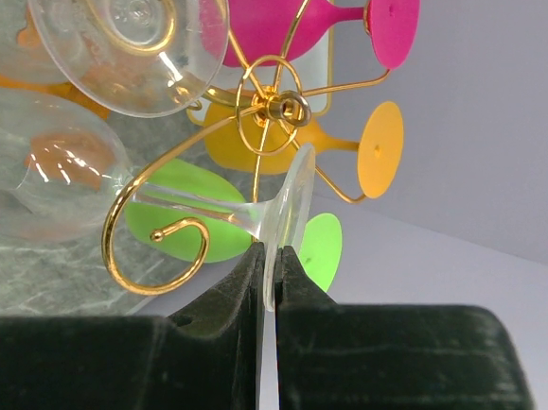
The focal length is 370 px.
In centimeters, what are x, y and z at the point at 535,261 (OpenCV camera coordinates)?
(40.7, 8.8, 55.9)

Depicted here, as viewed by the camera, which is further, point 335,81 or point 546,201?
point 335,81

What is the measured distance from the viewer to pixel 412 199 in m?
0.667

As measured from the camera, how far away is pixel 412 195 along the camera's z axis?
26.12 inches

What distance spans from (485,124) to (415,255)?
0.771 ft

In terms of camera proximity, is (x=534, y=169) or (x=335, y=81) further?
(x=335, y=81)

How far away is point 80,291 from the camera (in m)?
0.499

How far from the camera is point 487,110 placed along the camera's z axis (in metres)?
0.515

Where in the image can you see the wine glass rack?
(109, 238)

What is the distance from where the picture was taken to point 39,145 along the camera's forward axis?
156 millimetres

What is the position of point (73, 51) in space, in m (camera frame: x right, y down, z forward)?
(-0.061, -0.047, 0.114)

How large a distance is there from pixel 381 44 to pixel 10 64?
218 mm

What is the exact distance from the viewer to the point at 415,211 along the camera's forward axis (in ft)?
2.206

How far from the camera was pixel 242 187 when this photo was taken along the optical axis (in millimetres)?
660

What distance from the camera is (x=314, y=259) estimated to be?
0.837 feet

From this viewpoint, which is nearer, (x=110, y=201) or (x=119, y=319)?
(x=119, y=319)

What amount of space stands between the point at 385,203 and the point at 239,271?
2.106 ft
